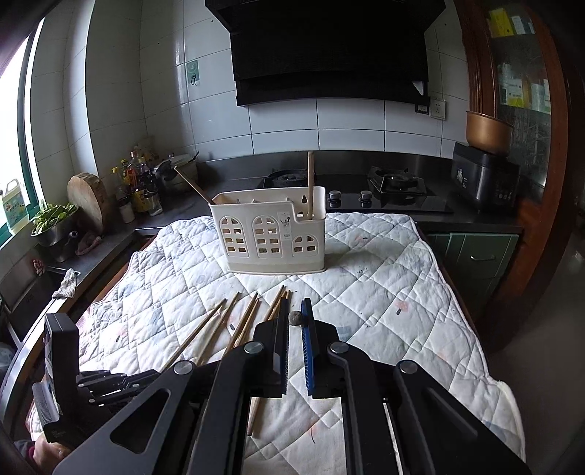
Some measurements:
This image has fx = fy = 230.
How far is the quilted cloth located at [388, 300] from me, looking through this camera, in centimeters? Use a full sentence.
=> The estimated depth of the quilted cloth located at [388, 300] from the camera is 33.6 cm.
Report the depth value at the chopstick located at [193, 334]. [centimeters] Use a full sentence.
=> Measured from the camera, the chopstick located at [193, 334] is 30.8 cm away.
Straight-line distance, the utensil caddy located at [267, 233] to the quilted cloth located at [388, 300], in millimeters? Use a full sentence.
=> A straight line from the utensil caddy located at [267, 233] to the quilted cloth located at [388, 300] would be 231 mm long.
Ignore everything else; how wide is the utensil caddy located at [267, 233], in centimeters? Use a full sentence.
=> The width across the utensil caddy located at [267, 233] works out to 18.8 cm.
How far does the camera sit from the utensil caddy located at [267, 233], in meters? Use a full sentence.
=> The utensil caddy located at [267, 233] lies at roughly 0.373 m from the camera.
